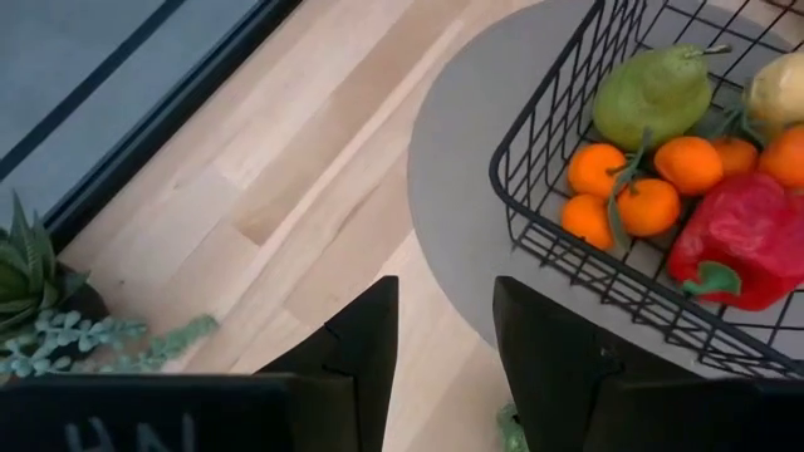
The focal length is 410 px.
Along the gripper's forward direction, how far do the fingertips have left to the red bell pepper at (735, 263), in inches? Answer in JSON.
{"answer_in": 5.3}

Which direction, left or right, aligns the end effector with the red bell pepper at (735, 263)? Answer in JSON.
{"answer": "right"}

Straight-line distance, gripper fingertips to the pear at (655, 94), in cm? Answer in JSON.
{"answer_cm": 26.0}

